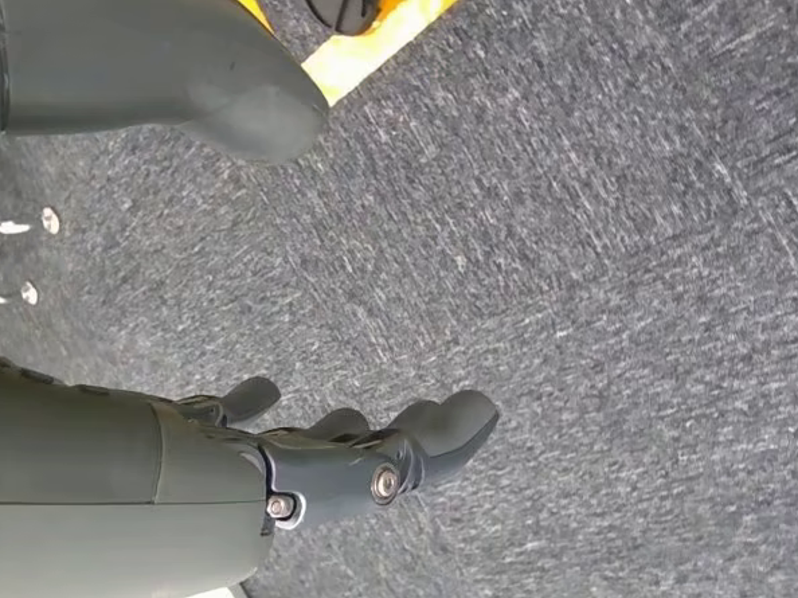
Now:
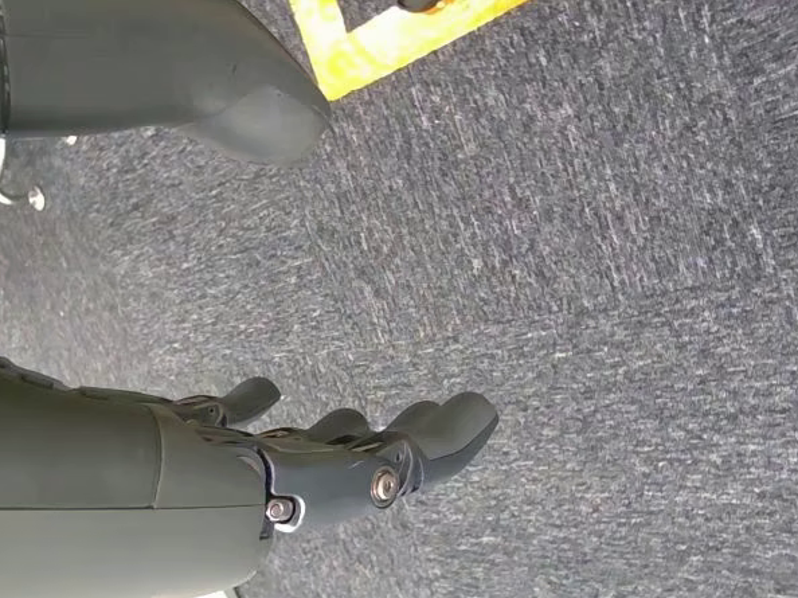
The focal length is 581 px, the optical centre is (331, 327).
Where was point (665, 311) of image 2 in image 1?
[653, 265]
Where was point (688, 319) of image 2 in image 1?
[678, 268]
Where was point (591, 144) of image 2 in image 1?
[544, 120]
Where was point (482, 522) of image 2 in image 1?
[522, 527]
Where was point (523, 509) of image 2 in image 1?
[561, 504]
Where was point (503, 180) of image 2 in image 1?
[468, 174]
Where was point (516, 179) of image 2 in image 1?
[480, 170]
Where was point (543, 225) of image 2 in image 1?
[516, 208]
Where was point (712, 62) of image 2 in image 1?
[638, 18]
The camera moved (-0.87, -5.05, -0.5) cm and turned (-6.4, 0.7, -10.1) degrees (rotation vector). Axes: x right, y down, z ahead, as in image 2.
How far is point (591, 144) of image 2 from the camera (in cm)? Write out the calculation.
Match in image 1: (544, 120)
Lens distortion: small
Without the rotation = (544, 120) rotated by (6.4, -0.7, 10.1) degrees = (585, 88)
Shift in y = 88 - 144 = -56 px
Pixels from centre = 88 - 327 = -239 px
Depth = (focal length * move down - pixels from centre * move ahead) / shift = (581 * (-5.05) - (-239) * (-0.5)) / (-56) = (-2934.05 - 119.5) / (-56) = -3053.55 / (-56) = 54.5 cm
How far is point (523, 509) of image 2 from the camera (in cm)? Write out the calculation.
Match in image 1: (561, 504)
Lens distortion: small
Without the rotation = (561, 504) rotated by (6.4, -0.7, 10.1) degrees = (518, 470)
Shift in y = 470 - 509 = -39 px
Pixels from centre = 470 - 327 = 143 px
Depth = (focal length * move down - pixels from centre * move ahead) / shift = (581 * (-5.05) - 143 * (-0.5)) / (-39) = (-2934.05 - (-71.5)) / (-39) = -2862.55 / (-39) = 73.4 cm
